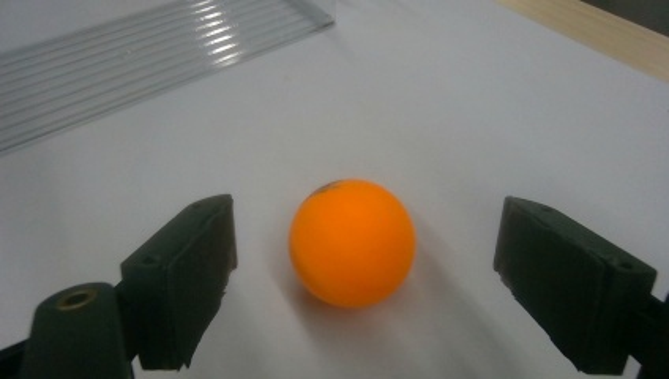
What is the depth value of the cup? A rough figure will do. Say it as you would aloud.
no cup visible
Distance between the orange ball seen at (x=352, y=242) and the spot at pixel (x=114, y=169) please
A rough figure will do. Say it as you would aloud.
one hundred twenty-seven millimetres
